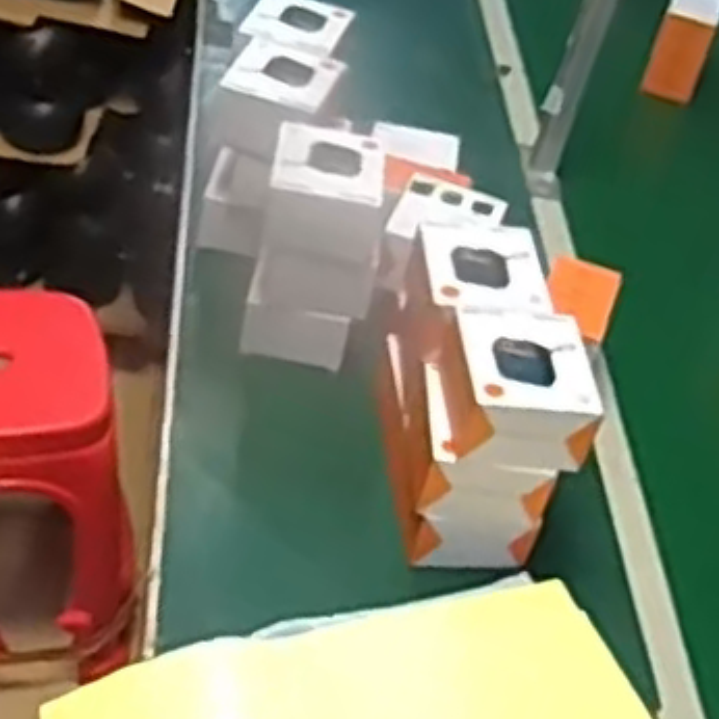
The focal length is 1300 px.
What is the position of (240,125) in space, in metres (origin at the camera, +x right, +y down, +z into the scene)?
(-0.117, -0.227, 1.265)

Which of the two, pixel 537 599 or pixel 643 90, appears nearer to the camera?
pixel 537 599

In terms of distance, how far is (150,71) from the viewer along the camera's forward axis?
192.6 centimetres

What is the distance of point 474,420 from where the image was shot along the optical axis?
0.957 metres

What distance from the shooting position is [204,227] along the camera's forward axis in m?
1.296

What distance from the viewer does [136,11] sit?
189.4 cm

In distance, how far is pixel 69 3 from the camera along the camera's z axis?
1.822 m

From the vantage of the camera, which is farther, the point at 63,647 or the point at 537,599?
the point at 63,647

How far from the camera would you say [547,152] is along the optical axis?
4.846 ft

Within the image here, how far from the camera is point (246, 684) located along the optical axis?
0.913m

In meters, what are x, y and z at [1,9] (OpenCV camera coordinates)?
(-0.503, -0.492, 1.802)

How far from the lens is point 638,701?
969 mm

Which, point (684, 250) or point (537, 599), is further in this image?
point (684, 250)

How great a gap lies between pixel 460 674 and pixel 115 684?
0.248 m

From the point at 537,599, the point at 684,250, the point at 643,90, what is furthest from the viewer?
the point at 643,90

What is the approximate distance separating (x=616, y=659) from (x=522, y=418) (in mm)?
196

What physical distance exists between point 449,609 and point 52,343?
2.420 ft

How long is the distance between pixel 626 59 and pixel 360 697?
1.090m

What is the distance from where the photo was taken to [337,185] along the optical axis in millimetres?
1114

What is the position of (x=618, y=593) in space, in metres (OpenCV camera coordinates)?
(0.207, 0.189, 1.062)

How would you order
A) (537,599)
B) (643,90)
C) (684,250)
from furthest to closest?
(643,90) → (684,250) → (537,599)

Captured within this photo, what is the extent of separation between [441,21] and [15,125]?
2.089 feet

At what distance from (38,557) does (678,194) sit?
37.33 inches
